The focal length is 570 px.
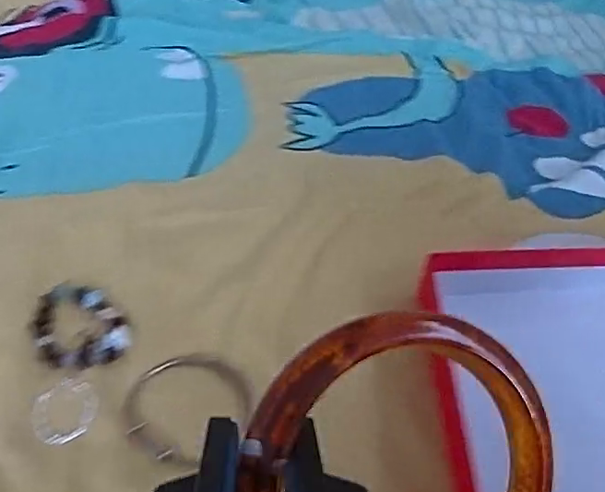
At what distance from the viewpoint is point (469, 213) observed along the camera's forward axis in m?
0.403

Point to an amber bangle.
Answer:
(522,450)

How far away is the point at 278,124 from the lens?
1.586ft

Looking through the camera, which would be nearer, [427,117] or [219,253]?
[219,253]

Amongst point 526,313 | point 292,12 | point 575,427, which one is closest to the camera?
point 575,427

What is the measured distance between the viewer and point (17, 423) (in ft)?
0.952

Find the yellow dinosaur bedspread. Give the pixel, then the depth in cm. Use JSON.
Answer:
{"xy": [176, 236], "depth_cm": 38.7}

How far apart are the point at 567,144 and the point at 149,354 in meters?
0.401

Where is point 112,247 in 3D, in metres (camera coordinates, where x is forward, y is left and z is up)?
(0.379, 0.132, 0.000)

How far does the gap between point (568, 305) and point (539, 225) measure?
0.233ft

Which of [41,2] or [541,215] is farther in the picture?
[41,2]

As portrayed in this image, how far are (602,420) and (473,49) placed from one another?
0.436 metres

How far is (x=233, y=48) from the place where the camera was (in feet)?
1.919

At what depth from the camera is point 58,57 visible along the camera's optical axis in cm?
58.7

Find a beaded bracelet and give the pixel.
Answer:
[80,326]

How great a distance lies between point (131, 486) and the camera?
10.65 inches

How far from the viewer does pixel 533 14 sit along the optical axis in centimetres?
67.9

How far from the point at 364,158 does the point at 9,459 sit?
0.336m

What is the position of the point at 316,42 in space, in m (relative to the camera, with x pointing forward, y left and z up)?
(0.589, -0.018, 0.222)

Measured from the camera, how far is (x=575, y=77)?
56.1 cm

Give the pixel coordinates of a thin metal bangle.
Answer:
(176, 392)
